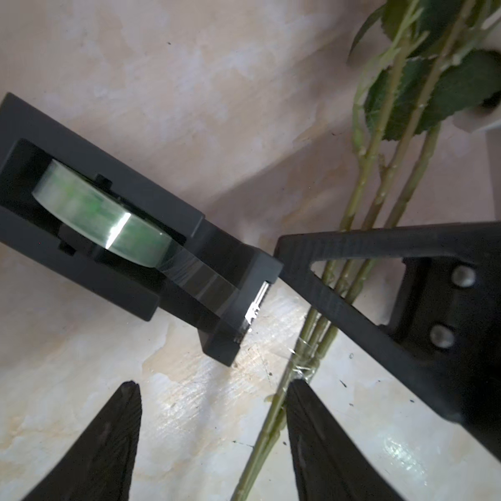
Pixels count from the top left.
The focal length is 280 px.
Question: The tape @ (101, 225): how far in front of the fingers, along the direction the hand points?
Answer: about 0.016 m

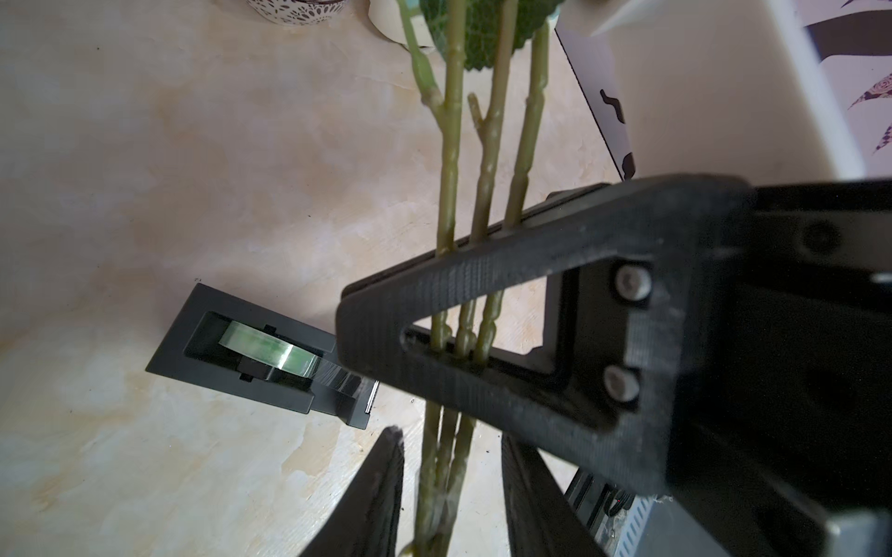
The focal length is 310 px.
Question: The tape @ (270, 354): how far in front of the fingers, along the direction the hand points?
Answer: about 0.060 m

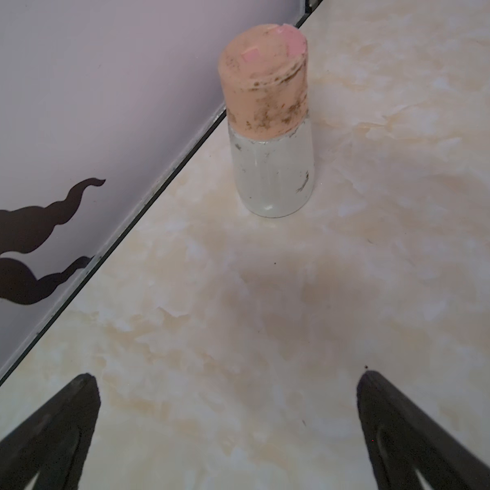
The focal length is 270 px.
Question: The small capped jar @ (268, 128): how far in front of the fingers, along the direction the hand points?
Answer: about 0.107 m

